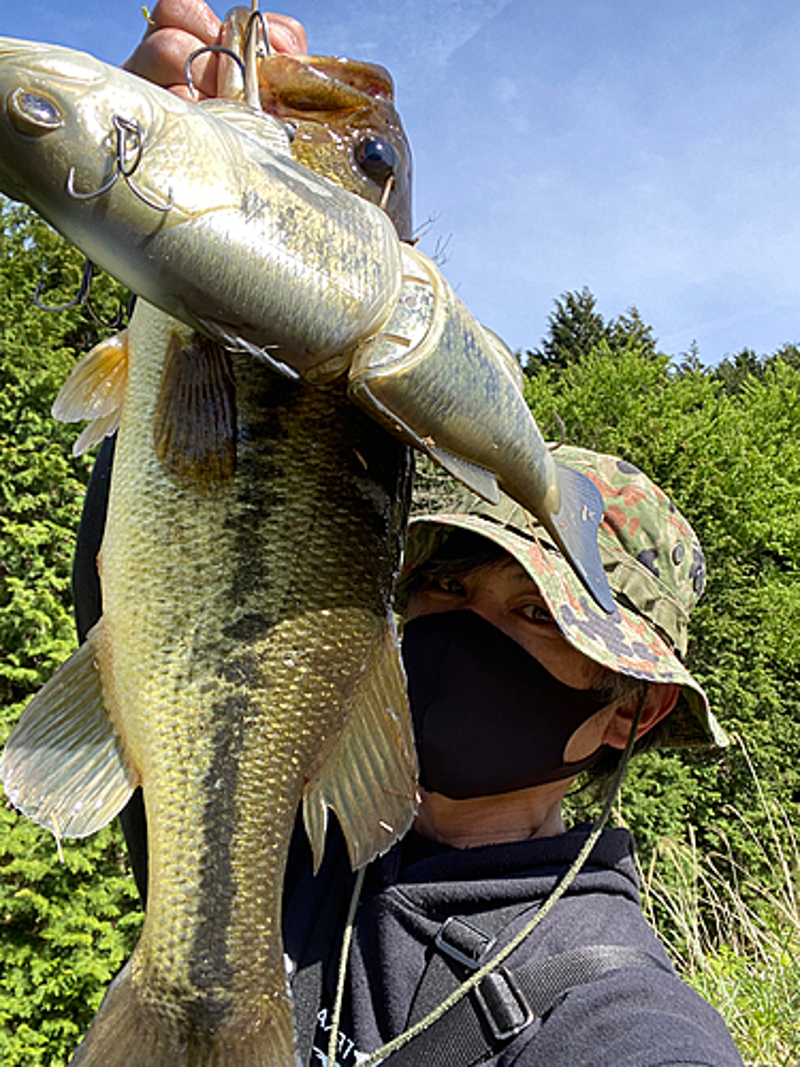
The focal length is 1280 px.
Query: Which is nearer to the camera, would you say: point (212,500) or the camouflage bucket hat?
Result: point (212,500)
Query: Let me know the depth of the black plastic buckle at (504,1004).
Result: 75.5 cm
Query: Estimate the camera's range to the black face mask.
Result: 91.0 cm
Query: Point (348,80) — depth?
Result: 70.0 cm
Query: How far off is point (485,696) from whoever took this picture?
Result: 91.1 cm
